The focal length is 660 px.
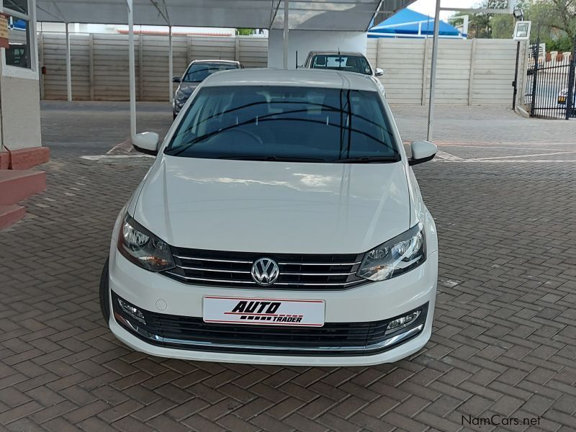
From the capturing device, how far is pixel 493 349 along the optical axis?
3.85 metres

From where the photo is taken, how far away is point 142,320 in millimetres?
3121

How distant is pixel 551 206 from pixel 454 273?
3.23 m

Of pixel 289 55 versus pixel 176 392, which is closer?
pixel 176 392

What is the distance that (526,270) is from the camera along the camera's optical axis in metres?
5.39

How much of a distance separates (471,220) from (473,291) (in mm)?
2366

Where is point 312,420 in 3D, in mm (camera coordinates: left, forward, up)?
(-115, 3041, -944)

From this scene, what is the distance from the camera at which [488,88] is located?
26234mm

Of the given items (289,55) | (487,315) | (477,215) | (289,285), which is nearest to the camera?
(289,285)

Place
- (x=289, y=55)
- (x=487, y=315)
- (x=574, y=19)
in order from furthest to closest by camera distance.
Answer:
1. (x=574, y=19)
2. (x=289, y=55)
3. (x=487, y=315)

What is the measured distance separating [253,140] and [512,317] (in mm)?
2065

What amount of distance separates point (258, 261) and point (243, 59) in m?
25.5

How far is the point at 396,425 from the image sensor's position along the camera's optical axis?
3.00 metres

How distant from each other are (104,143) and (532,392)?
1093cm

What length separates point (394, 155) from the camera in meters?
4.14

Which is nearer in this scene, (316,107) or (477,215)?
(316,107)

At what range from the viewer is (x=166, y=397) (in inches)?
127

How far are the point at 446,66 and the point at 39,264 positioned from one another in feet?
76.2

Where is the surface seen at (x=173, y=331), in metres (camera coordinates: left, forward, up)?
(0.53, 3.07, -0.54)

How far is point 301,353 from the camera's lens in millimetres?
3021

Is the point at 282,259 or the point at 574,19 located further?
the point at 574,19

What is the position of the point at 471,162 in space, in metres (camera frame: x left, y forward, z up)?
(-3.16, 11.36, 0.93)

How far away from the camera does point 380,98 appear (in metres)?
4.70
